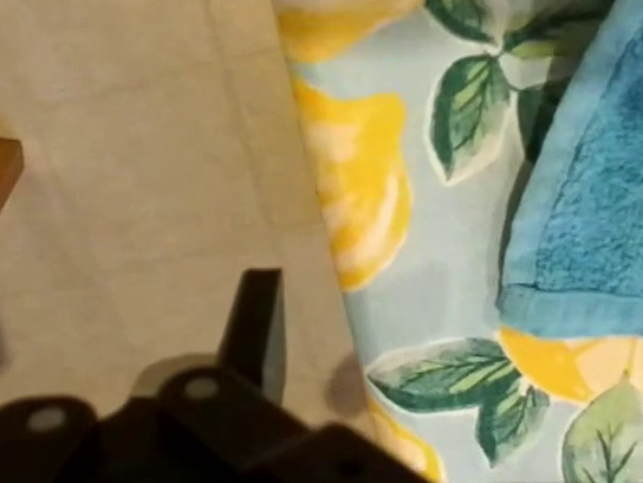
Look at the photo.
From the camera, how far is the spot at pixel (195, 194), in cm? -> It's 109.1 cm away.
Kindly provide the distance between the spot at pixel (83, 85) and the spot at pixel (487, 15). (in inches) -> Somewhere around 34.5 in.
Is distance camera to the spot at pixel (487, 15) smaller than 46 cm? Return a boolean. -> true
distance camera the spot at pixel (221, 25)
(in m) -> Around 0.978 m.
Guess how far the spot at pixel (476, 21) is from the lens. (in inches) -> It's roughly 8.1 in from the lens.
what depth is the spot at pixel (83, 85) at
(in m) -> It's 1.011 m away.
